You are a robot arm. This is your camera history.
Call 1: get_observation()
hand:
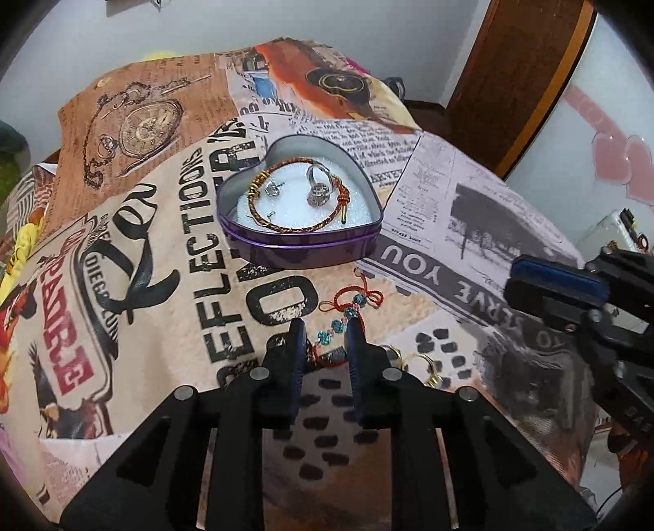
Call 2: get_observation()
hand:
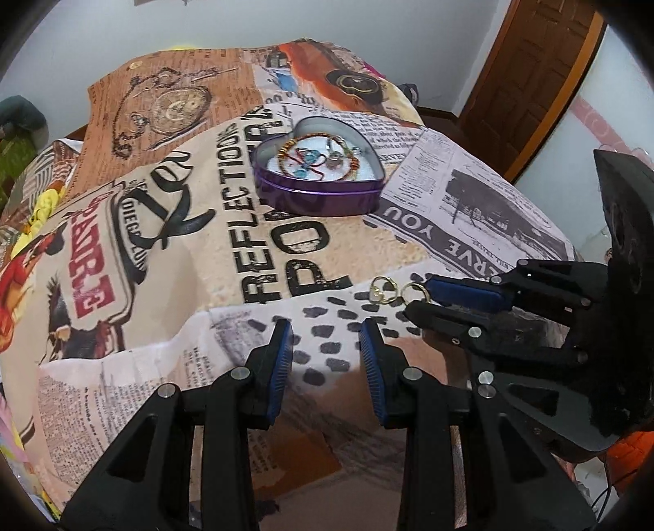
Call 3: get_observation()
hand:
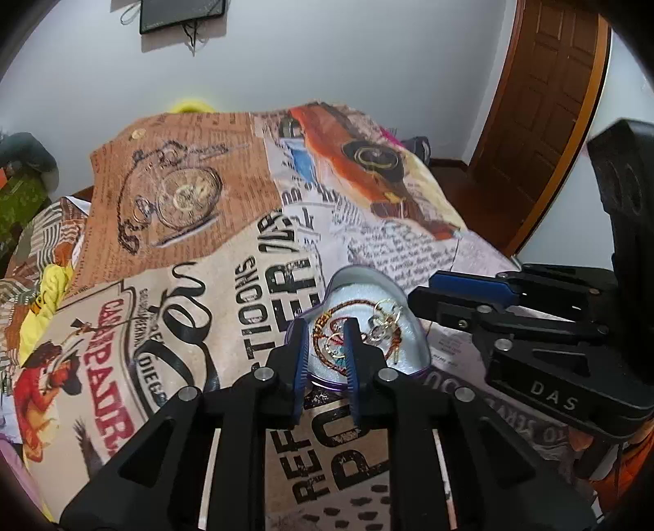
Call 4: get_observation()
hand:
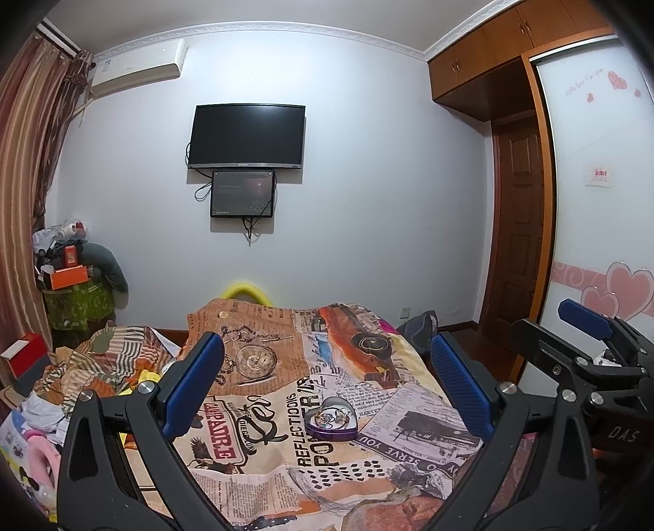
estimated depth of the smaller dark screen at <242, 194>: 143 centimetres.
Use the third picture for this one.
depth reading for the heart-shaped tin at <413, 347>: 17 centimetres.
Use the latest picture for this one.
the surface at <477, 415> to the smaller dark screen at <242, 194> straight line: 156 centimetres.
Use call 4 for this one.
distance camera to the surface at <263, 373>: 68 centimetres.
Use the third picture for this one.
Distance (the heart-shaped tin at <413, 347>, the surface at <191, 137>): 53 centimetres.
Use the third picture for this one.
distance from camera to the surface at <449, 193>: 162 centimetres.
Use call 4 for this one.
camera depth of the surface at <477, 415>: 7 centimetres.
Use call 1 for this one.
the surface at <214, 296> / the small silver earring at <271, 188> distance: 8 centimetres.
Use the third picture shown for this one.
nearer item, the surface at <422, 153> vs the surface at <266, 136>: The surface at <266, 136>.
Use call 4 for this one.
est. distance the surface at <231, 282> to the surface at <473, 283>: 208 centimetres.
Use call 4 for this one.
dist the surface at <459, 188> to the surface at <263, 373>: 201 centimetres.
